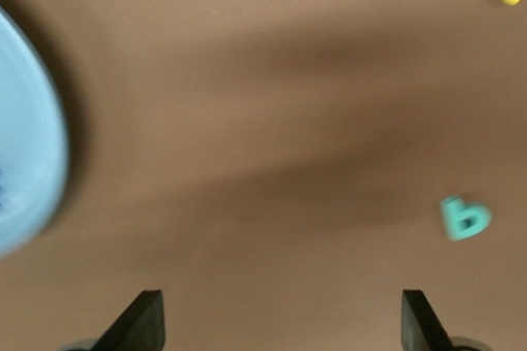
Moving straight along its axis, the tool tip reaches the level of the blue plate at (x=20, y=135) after 8 centimetres.
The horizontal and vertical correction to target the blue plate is 17 centimetres to the left and 6 centimetres up.
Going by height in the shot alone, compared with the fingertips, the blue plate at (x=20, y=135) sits higher.
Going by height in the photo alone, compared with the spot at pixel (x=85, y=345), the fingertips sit higher.
